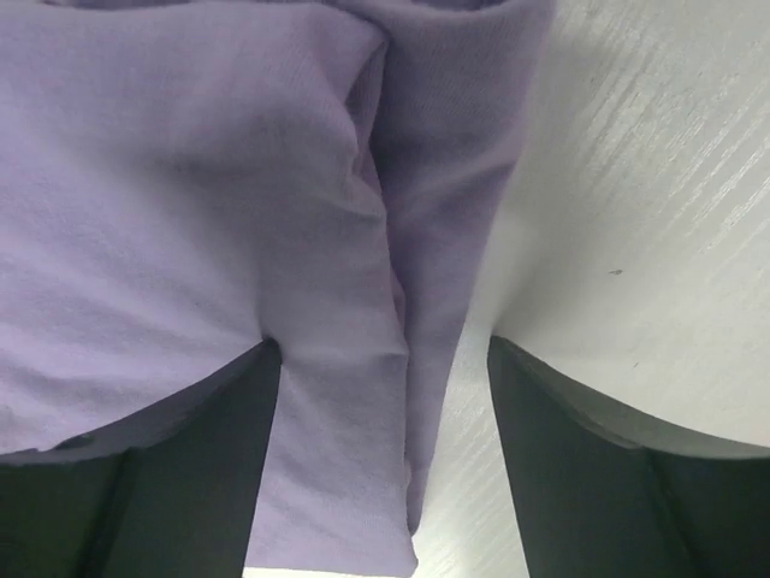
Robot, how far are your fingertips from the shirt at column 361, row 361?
0.5 in
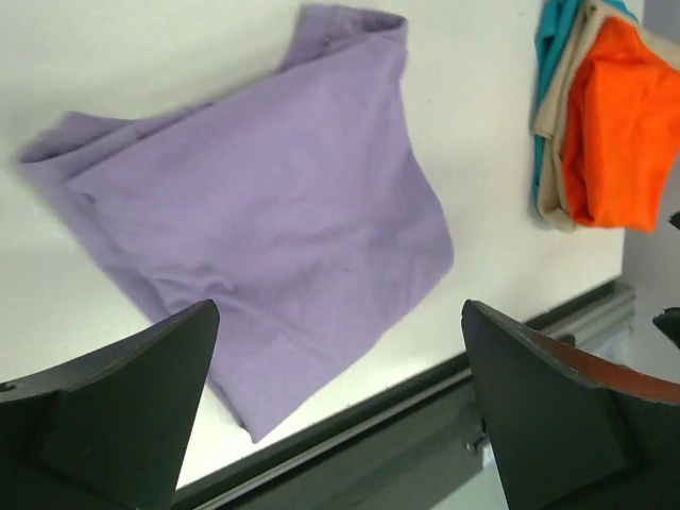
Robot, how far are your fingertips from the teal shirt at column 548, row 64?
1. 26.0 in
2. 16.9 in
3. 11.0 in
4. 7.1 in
2. 16.9 in
